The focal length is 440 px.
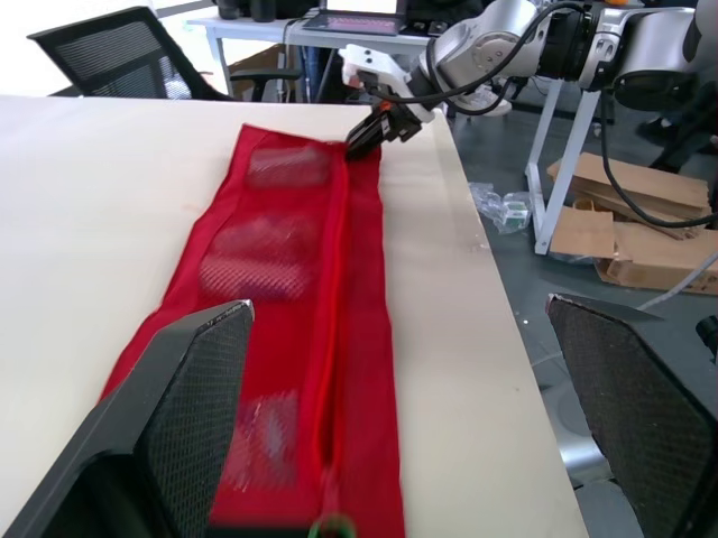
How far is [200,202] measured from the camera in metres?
0.45

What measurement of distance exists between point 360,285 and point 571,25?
0.27 meters

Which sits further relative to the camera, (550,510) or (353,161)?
(353,161)

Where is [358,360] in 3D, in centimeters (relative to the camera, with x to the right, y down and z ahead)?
(-0.1, 6.0, 29.2)

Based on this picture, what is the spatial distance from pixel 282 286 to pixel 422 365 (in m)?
0.12

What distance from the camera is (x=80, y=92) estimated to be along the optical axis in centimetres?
84.2

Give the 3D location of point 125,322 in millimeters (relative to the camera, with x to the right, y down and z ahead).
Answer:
(-171, 38, 317)

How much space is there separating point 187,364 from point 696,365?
0.08 metres

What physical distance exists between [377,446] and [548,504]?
96mm

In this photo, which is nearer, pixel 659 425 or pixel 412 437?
pixel 659 425

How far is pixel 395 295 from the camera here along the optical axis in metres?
0.36

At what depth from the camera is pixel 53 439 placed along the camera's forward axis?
243 mm

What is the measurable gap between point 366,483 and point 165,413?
19.6cm

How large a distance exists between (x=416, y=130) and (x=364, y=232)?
147mm

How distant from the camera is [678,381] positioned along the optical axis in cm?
6.2

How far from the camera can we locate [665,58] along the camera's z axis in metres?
0.32

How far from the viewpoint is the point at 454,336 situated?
326 mm

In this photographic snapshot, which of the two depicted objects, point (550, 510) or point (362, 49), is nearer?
point (550, 510)

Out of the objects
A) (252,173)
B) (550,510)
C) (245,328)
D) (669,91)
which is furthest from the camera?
(252,173)

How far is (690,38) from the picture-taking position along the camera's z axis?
12.08 inches

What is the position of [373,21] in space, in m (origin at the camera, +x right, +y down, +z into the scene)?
(0.038, -0.730, 1.280)

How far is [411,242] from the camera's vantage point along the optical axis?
412 mm

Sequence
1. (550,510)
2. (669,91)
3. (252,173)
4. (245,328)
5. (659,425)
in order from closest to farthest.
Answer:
1. (659,425)
2. (245,328)
3. (550,510)
4. (669,91)
5. (252,173)
